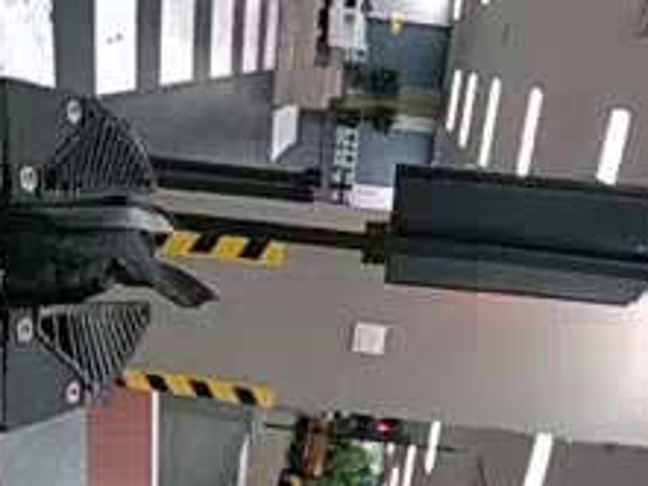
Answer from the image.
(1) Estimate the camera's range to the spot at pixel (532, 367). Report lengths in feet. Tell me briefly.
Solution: Depth: 7.9 feet.
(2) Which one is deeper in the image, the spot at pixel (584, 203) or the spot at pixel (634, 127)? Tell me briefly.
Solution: The spot at pixel (634, 127) lies farther out.
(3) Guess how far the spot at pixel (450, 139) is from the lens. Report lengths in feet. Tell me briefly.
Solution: Roughly 35.9 feet from the viewpoint.
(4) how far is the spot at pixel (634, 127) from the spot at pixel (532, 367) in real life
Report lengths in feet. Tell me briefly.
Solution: Roughly 7.0 feet in a straight line.
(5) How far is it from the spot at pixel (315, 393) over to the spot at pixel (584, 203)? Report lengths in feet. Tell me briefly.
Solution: About 4.5 feet.
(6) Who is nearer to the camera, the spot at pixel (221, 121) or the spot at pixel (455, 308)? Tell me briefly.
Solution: The spot at pixel (455, 308) is nearer the lens.
